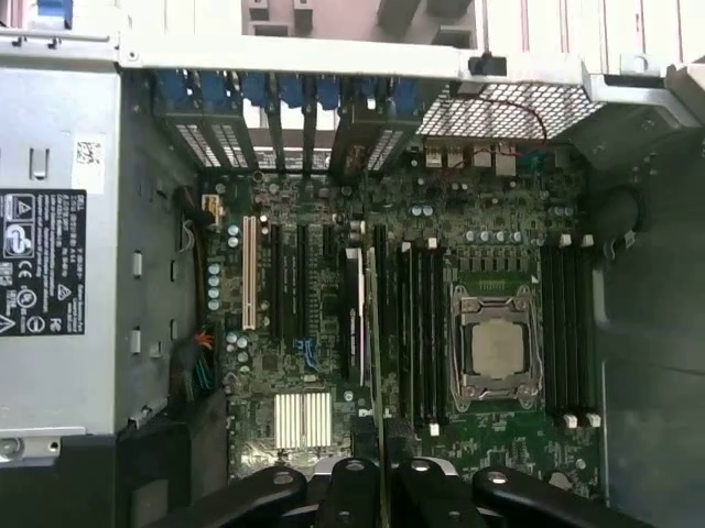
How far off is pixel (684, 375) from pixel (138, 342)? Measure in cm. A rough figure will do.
33 cm

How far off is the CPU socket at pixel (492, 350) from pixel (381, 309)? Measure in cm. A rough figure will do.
10 cm

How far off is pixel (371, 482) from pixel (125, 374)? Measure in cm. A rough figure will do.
14 cm

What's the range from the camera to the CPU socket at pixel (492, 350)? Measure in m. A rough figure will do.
0.35 m

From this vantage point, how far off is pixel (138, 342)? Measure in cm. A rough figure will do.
21 cm

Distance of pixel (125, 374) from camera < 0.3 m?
yes

